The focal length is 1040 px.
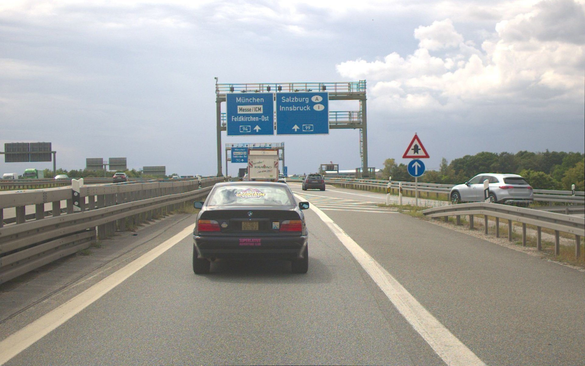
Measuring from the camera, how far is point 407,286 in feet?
44.7

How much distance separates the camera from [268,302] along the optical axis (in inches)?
476

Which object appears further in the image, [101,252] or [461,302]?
[101,252]

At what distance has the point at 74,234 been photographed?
54.8 ft

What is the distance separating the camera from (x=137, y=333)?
9.74m

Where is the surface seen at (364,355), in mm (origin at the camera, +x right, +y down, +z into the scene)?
(603, 1425, 8506)

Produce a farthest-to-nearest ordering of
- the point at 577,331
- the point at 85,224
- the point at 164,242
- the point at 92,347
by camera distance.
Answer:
the point at 164,242 → the point at 85,224 → the point at 577,331 → the point at 92,347

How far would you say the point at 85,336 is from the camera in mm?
9578

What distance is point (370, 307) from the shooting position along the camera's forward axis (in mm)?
11644

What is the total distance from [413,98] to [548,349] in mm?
35305

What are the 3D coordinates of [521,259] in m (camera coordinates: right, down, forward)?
(3.95, 1.37, 17.90)

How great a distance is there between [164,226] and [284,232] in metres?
14.6

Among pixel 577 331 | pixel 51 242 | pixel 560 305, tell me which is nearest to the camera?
pixel 577 331

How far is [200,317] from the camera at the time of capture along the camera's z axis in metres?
10.8

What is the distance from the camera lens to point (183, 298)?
1234 cm

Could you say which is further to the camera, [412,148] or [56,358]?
[412,148]

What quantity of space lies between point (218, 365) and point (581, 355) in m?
3.06

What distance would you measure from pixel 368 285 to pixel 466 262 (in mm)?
4147

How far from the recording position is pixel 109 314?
36.0 ft

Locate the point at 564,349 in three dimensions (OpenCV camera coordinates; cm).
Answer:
(233, 144, 889)

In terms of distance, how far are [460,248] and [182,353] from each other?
40.6 ft

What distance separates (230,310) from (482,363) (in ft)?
12.8

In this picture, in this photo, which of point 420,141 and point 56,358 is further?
point 420,141
